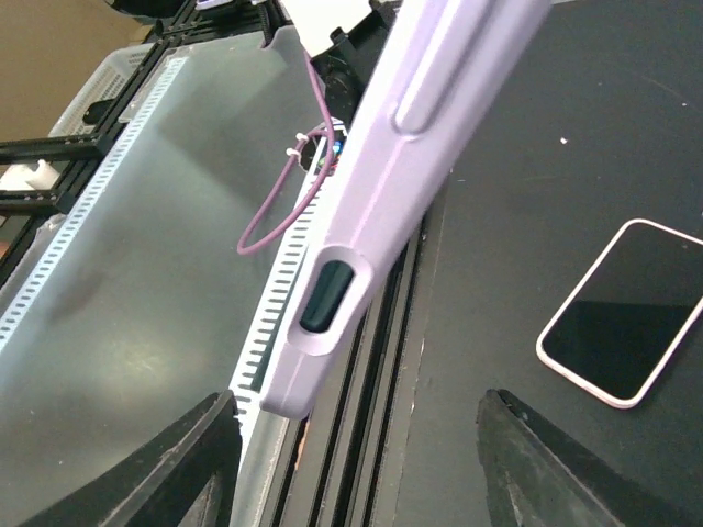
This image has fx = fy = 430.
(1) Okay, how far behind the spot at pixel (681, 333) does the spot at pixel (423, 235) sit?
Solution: 123 mm
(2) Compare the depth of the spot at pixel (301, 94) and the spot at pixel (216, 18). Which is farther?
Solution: the spot at pixel (216, 18)
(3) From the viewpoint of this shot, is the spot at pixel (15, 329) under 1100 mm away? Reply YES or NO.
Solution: YES
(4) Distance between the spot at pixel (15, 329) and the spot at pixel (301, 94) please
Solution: 481 mm
